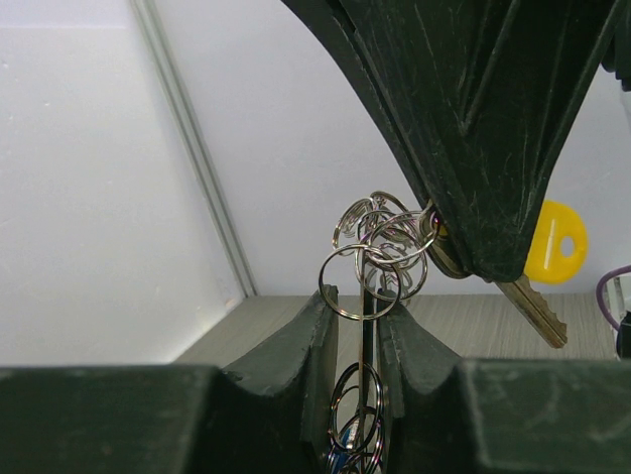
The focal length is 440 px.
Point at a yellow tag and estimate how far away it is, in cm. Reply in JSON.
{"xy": [550, 266], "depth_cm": 11.2}
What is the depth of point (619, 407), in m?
0.032
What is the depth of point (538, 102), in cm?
9.8
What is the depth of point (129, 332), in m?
0.747
